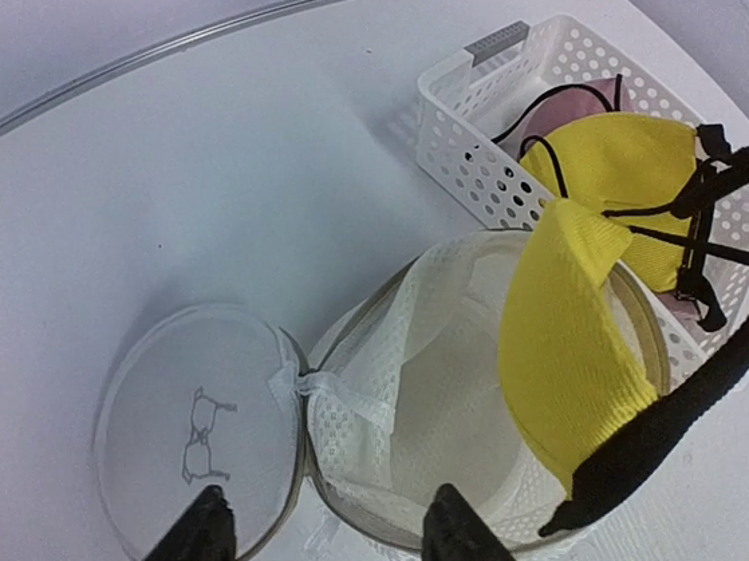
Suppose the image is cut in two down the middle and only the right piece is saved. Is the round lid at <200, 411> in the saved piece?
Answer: no
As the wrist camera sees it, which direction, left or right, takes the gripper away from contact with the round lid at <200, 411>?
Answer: right
